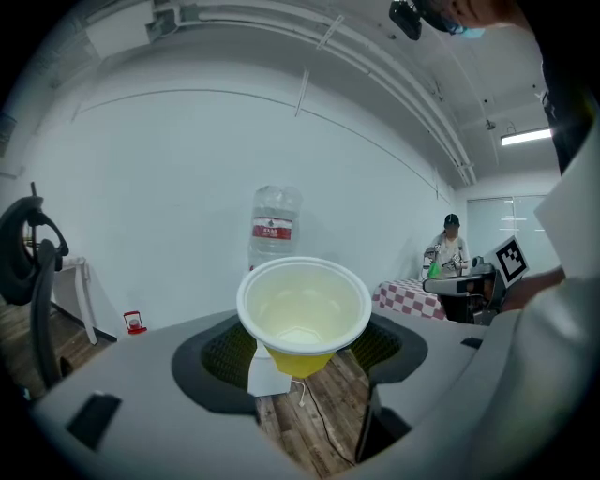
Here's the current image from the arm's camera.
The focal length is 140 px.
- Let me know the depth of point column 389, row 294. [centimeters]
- Roughly 106.9 cm from the viewpoint.
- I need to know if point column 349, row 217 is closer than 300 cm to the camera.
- yes
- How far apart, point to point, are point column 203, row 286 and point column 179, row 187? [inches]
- It's about 23.6 in.
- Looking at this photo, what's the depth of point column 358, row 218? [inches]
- Maybe 43.6 in.
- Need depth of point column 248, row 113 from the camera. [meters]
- That's 0.747 m.
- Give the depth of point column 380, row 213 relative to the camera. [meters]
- 1.201 m.
